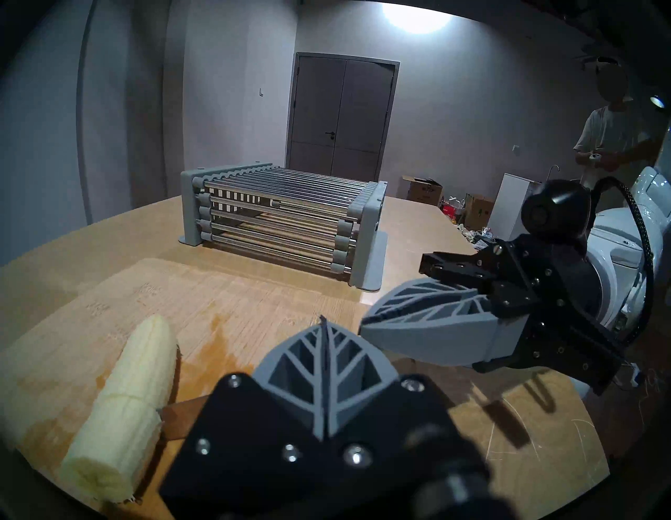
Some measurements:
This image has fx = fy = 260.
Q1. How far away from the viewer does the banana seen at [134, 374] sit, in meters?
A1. It's about 0.097 m away.

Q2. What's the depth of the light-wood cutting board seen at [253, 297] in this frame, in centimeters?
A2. Close to 20.6 cm.

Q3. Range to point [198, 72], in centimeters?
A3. Around 160.0 cm.

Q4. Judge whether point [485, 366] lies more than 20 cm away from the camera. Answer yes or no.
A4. No.

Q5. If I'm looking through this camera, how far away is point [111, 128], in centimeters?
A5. That's 124.7 cm.

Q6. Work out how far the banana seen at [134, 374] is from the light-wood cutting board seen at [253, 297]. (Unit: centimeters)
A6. I get 11.2 cm.

